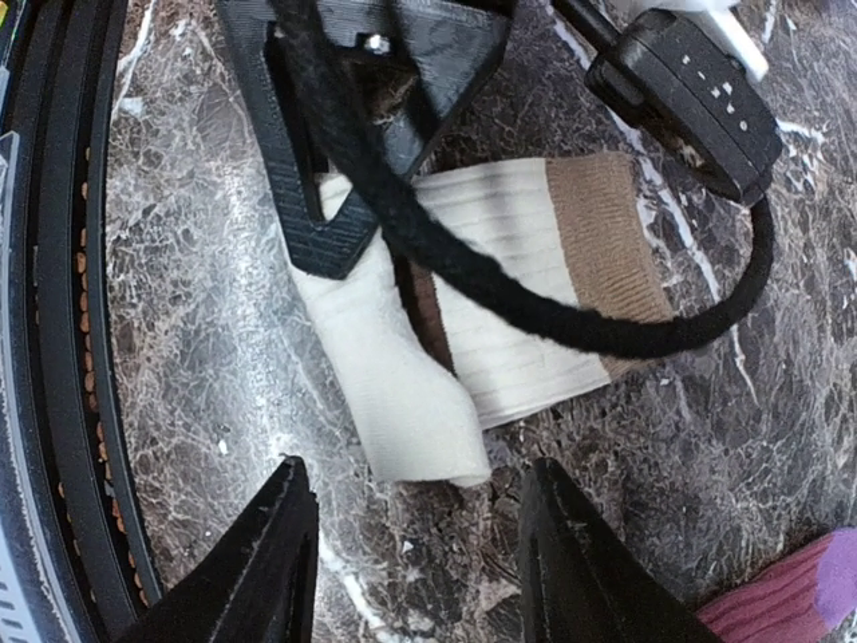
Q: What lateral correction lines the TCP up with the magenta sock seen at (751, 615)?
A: right 143 millimetres
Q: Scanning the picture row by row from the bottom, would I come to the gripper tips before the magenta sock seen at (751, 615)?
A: no
